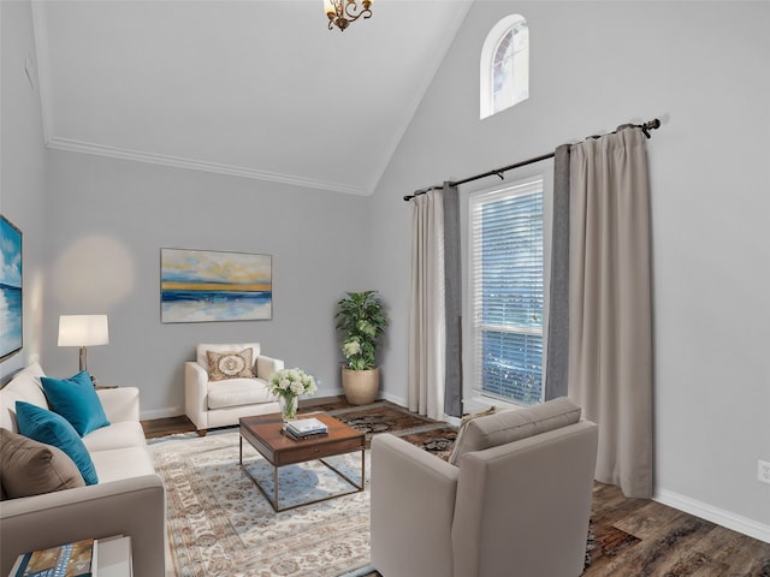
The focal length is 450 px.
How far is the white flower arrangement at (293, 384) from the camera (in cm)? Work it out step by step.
Endpoints: (268, 382), (317, 384)
Actual size ≈ 34.3 cm
Size in pixels = √((317 − 268)² + (384 − 382)²) = 49 px
Depth = focal length × actual size ÷ size in pixels = 450 × 34.3 ÷ 49 = 315.0 cm
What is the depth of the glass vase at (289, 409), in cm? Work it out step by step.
Endpoints: (284, 396), (284, 422)
Actual size ≈ 18.2 cm
Size in pixels = 422 − 396 = 26 px
Depth = focal length × actual size ÷ size in pixels = 450 × 18.2 ÷ 26 = 315.0 cm
